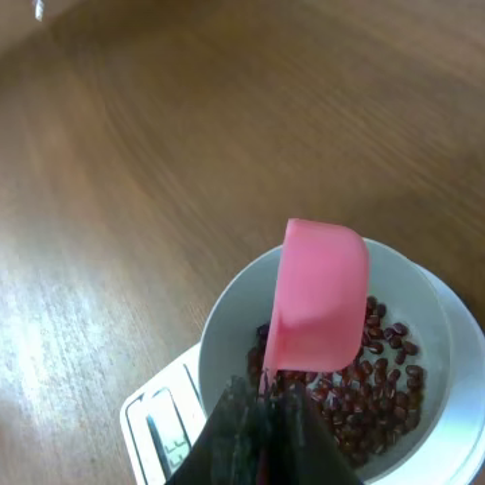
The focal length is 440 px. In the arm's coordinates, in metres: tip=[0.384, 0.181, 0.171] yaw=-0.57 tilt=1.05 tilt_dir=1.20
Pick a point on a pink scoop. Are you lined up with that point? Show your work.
Pink scoop: at (321, 291)
Where the gripper would land if lowered vertically: (382, 480)
Error right in the picture ≈ 0.012 m (as if seen from straight overhead; perspective puts the point's pixel left of the landing spot)
Error up in the picture ≈ 0.026 m
Picture right, in the arm's axes = (cos(yaw), sin(yaw)) = (cos(-0.57), sin(-0.57)) = (0.842, -0.540)
Picture up, in the arm's axes = (-sin(yaw), cos(yaw)) = (0.540, 0.842)
Move = error right × picture right + error up × picture up = 0.012 × (0.842, -0.540) + 0.026 × (0.540, 0.842) = (0.024, 0.015) m
Target = tip + move = (0.384, 0.181) + (0.024, 0.015) = (0.408, 0.196) m
Distance to move = √(0.024² + 0.015²) = 0.028 m
Lined up (within 0.02 m)? 0.028 ≥ 0.02, so no
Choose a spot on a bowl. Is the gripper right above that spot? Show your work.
Bowl: at (399, 284)
Where the gripper would land if lowered vertically: (382, 480)
Error right in the picture ≈ 0.028 m
Error up in the picture ≈ 0.082 m
Picture right, in the arm's axes = (cos(yaw), sin(yaw)) = (cos(-0.57), sin(-0.57)) = (0.842, -0.540)
Picture up, in the arm's axes = (-sin(yaw), cos(yaw)) = (0.540, 0.842)
Move = error right × picture right + error up × picture up = 0.028 × (0.842, -0.540) + 0.082 × (0.540, 0.842) = (0.068, 0.054) m
Target = tip + move = (0.384, 0.181) + (0.068, 0.054) = (0.452, 0.235) m
Distance to move = √(0.068² + 0.054²) = 0.087 m
Lined up (within 0.02 m)? 0.087 ≥ 0.02, so no
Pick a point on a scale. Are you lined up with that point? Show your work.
Scale: at (162, 416)
Where the gripper would land if lowered vertically: (382, 480)
Error right in the picture ≈ -0.134 m
Error up in the picture ≈ 0.039 m
Picture right, in the arm's axes = (cos(yaw), sin(yaw)) = (cos(-0.57), sin(-0.57)) = (0.842, -0.540)
Picture up, in the arm's axes = (-sin(yaw), cos(yaw)) = (0.540, 0.842)
Move = error right × picture right + error up × picture up = -0.134 × (0.842, -0.540) + 0.039 × (0.540, 0.842) = (-0.092, 0.105) m
Target = tip + move = (0.384, 0.181) + (-0.092, 0.105) = (0.292, 0.286) m
Distance to move = √((-0.092)² + 0.105²) = 0.140 m
Lined up (within 0.02 m)? 0.140 ≥ 0.02, so no
